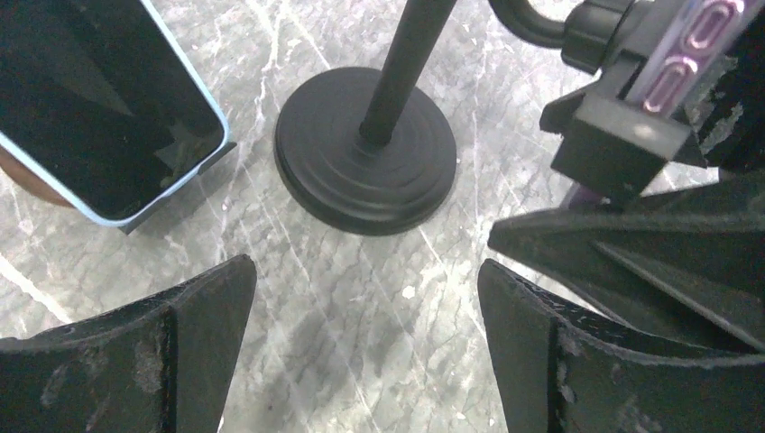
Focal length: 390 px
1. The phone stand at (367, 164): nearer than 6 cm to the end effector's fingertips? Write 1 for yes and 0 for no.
0
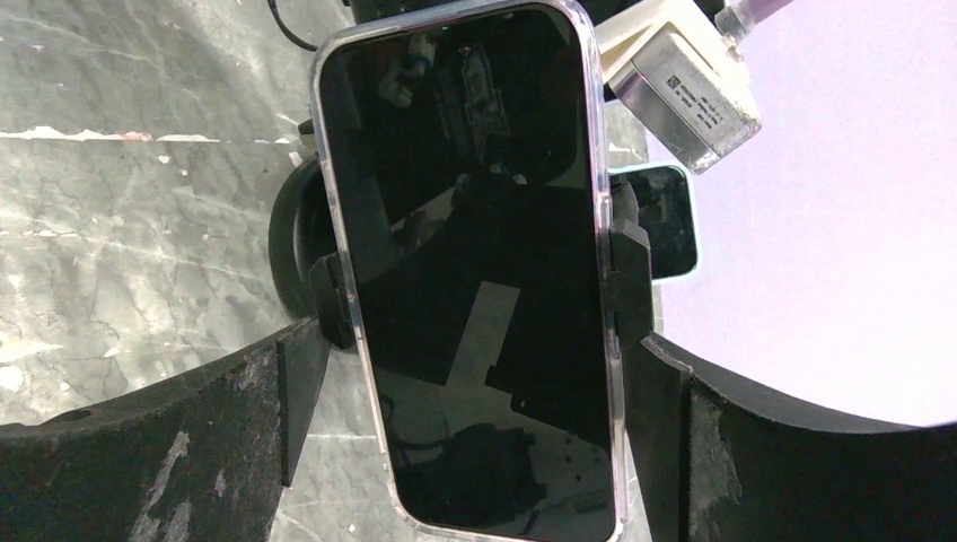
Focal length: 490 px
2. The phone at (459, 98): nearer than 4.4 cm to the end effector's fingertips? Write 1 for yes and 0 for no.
0
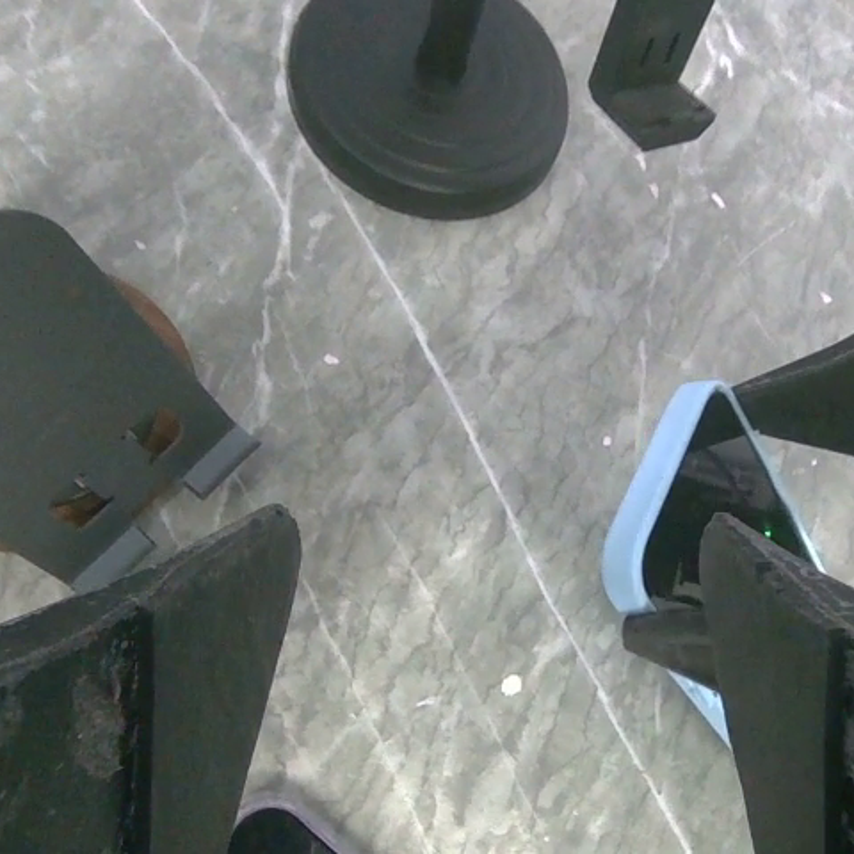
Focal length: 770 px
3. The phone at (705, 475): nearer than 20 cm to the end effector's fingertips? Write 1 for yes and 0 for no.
1
